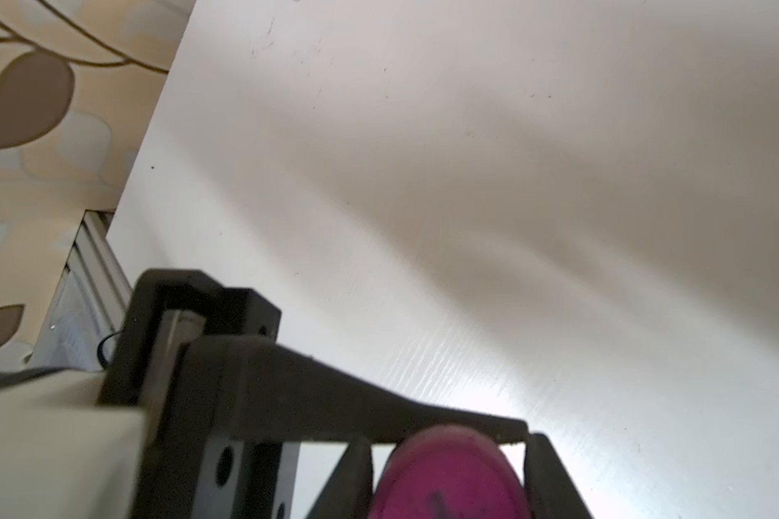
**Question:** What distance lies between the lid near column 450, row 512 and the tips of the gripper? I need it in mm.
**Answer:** 25

